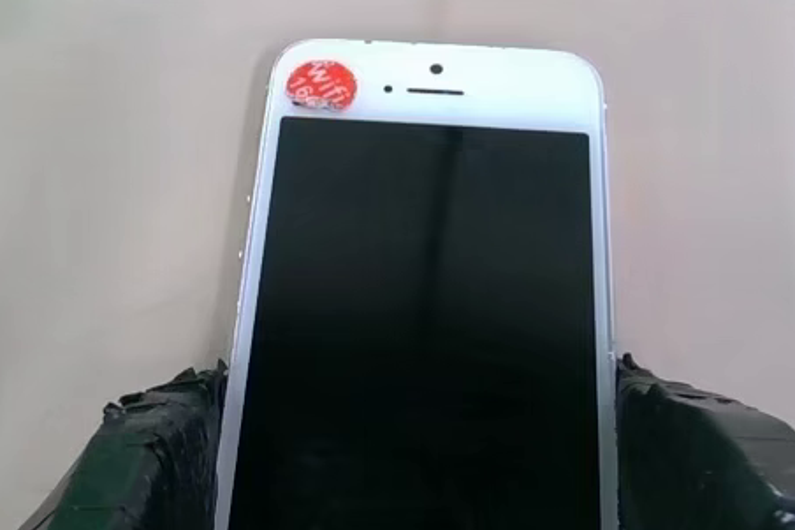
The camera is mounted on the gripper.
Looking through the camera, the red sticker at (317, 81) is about 11.7 cm away.
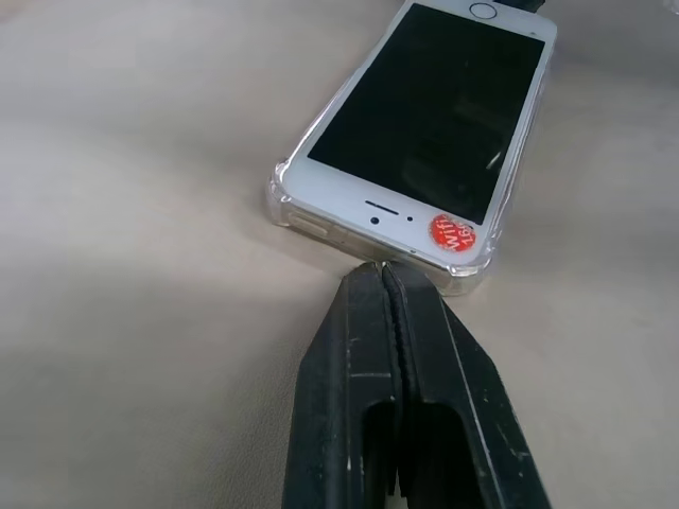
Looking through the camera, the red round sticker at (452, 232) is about 10.6 cm away.
